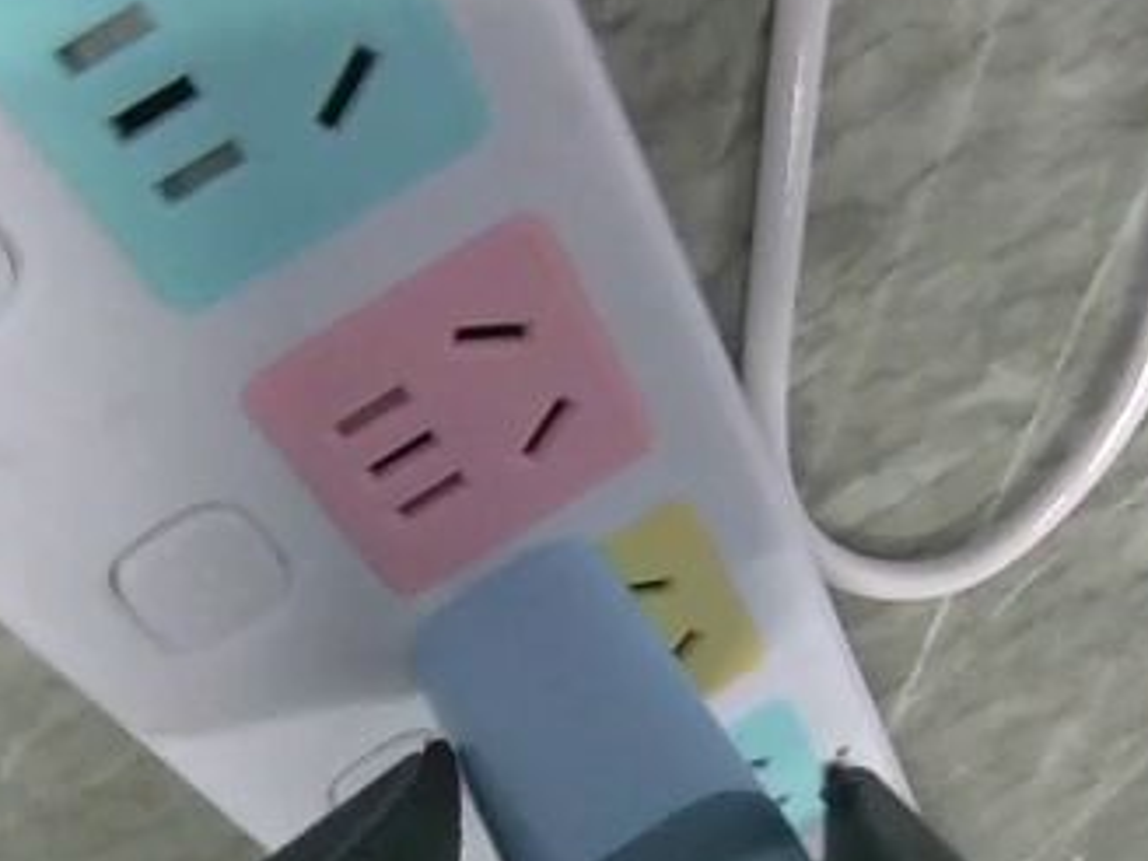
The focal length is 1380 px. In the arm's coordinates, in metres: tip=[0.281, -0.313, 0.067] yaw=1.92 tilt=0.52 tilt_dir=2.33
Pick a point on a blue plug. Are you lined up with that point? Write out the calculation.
Blue plug: pixel (596, 761)
Where the gripper would land: (637, 787)
Gap right in the picture ≈ -0.006 m
Gap up in the picture ≈ 0.010 m
Picture right, in the arm's axes = (cos(yaw), sin(yaw)) = (cos(1.92), sin(1.92)) = (-0.342, 0.940)
Picture up, in the arm's axes = (-sin(yaw), cos(yaw)) = (-0.940, -0.342)
Move = gap right × picture right + gap up × picture up = -0.006 × (-0.342, 0.940) + 0.010 × (-0.940, -0.342) = (-0.007, -0.009) m
Target = tip + move = (0.281, -0.313) + (-0.007, -0.009) = (0.274, -0.322) m
Distance to move = √((-0.007)² + (-0.009)²) = 0.011 m
Lined up (within 0.02 m)? 0.011 < 0.02, so yes
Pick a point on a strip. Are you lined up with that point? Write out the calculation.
Strip: pixel (33, 446)
Where the gripper would land: (637, 787)
Gap right in the picture ≈ -0.047 m
Gap up in the picture ≈ 0.043 m
Picture right, in the arm's axes = (cos(yaw), sin(yaw)) = (cos(1.92), sin(1.92)) = (-0.342, 0.940)
Picture up, in the arm's axes = (-sin(yaw), cos(yaw)) = (-0.940, -0.342)
Move = gap right × picture right + gap up × picture up = -0.047 × (-0.342, 0.940) + 0.043 × (-0.940, -0.342) = (-0.024, -0.059) m
Target = tip + move = (0.281, -0.313) + (-0.024, -0.059) = (0.257, -0.372) m
Distance to move = √((-0.024)² + (-0.059)²) = 0.064 m
Lined up (within 0.02 m)? 0.064 ≥ 0.02, so no
